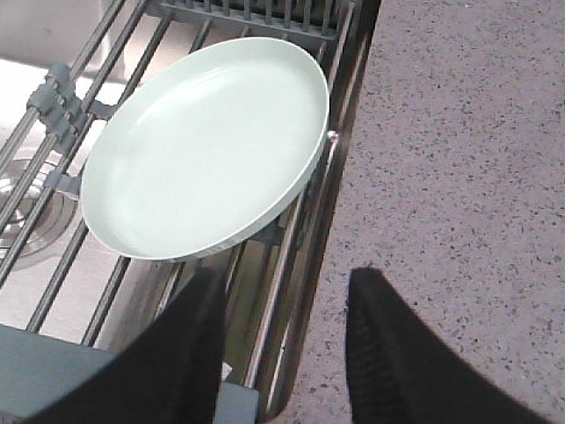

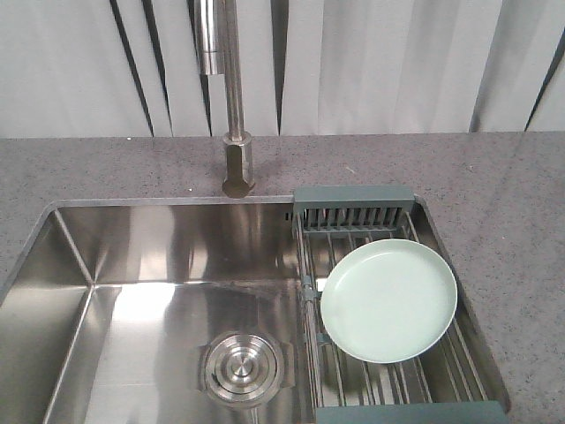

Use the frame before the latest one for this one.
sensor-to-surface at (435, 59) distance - 15 inches
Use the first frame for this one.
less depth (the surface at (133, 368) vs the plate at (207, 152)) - The surface at (133, 368)
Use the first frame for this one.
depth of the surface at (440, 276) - 12 inches
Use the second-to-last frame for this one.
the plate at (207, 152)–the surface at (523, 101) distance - 8 inches
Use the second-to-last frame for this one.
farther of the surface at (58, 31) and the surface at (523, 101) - The surface at (58, 31)
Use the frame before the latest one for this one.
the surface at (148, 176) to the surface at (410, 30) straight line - 8 inches
